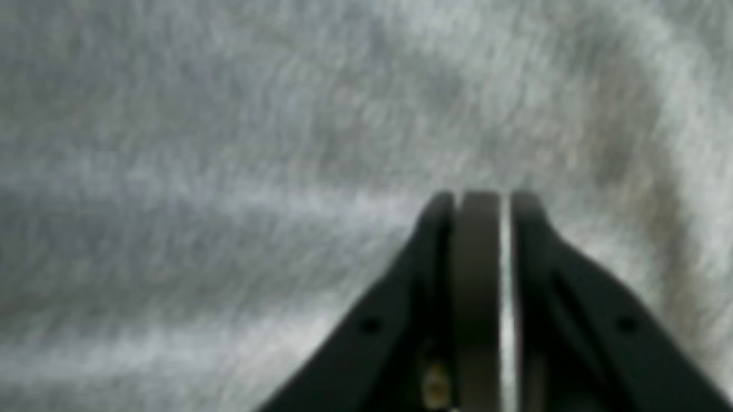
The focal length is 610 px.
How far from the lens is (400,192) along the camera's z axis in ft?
0.563

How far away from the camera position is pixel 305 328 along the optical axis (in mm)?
180

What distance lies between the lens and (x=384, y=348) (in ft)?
0.258

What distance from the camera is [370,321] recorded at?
0.086 metres

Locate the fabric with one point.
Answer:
[121, 89]

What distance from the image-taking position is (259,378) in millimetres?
184
